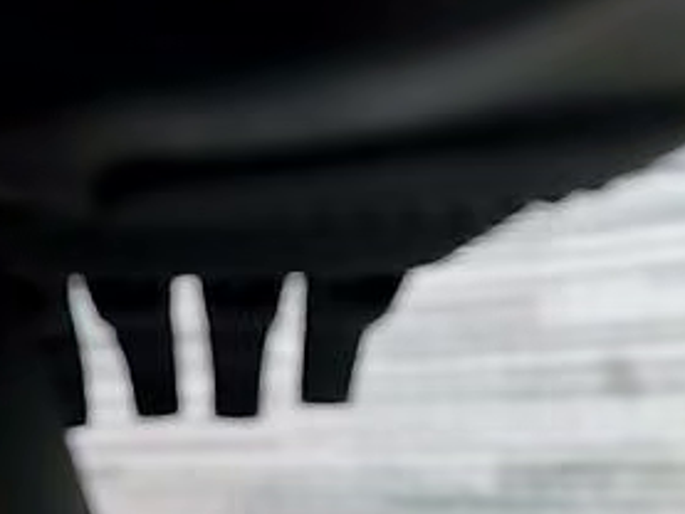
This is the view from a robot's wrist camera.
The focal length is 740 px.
> Okay, the surface at (518, 6) versus the surface at (587, 500): which one's closer to the camera? Tell me briefly.
The surface at (518, 6), I think.
> Need to know the nearer one: the surface at (50, 164) or the surface at (322, 468). Answer in a sentence.
I'd say the surface at (50, 164).
> Less than 3.3 cm between the lens and the surface at (340, 139)? Answer yes or no.
no
> Camera distance of the surface at (461, 485)? Answer in a sentence.
I'd estimate 57.8 cm.
> Need depth of the surface at (621, 253) from the camera. Tell me briefly.
65.1 cm.
> Straight-line distance, the surface at (50, 164) to the surface at (621, 253)? Answer in a sentence.
My estimate is 64.3 cm.
